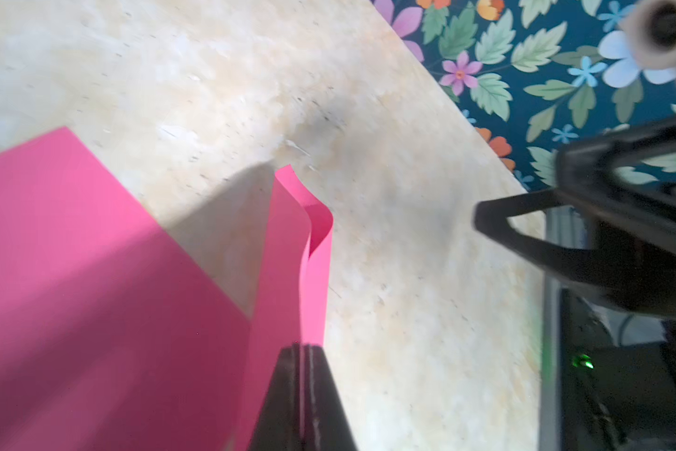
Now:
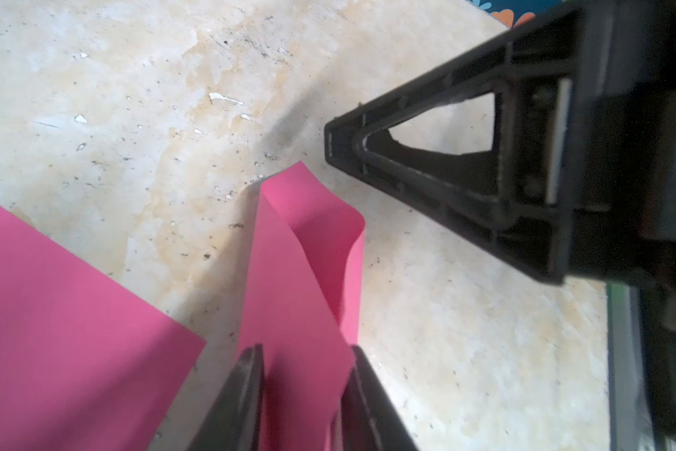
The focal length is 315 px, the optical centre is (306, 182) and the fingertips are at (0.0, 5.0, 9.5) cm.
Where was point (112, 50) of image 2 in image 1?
[218, 81]
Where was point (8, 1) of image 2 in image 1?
[141, 12]
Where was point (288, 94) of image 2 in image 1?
[341, 157]
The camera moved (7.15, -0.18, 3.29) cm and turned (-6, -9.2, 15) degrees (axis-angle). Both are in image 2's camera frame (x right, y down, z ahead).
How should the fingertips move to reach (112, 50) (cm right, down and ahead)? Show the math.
Same point in image 1: (218, 81)
Lens distortion: small
Corrected for the turn = (218, 81) rotated by (6, 9.2, -15) degrees = (241, 68)
Parallax in x = 241 - 112 = 129 px
Pixels from centre = 241 - 306 = -65 px
Depth = (focal length · move right - pixels from centre · move ahead) / parallax = (315 · 7.15 - (-65) · 3.29) / 129 = (2252.25 - (-213.85)) / 129 = 2466.1 / 129 = 19.1 cm
Right of the camera ≈ -11.7 cm
Down from the camera ≈ -7.5 cm
Offset = (right, down, depth) - fingertips = (-11.7, -7.5, 19.1) - (0.0, 5.0, 9.5) = (-11.7, -12.5, 9.6) cm
Is that point where the fingertips would close? no
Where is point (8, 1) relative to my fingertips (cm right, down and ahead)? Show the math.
Same point in image 1: (141, 12)
Lens distortion: small
Corrected for the turn = (141, 12) rotated by (6, 9.2, -15) degrees = (153, 25)
Parallax in x = 153 - 8 = 145 px
Pixels from centre = 153 - 306 = -153 px
Depth = (focal length · move right - pixels from centre · move ahead) / parallax = (315 · 7.15 - (-153) · 3.29) / 145 = (2252.25 - (-503.37)) / 145 = 2755.62 / 145 = 19.0 cm
Right of the camera ≈ -18.0 cm
Down from the camera ≈ -10.3 cm
Offset = (right, down, depth) - fingertips = (-18.0, -10.3, 19.0) - (0.0, 5.0, 9.5) = (-18.0, -15.3, 9.5) cm
Is that point where the fingertips would close? no
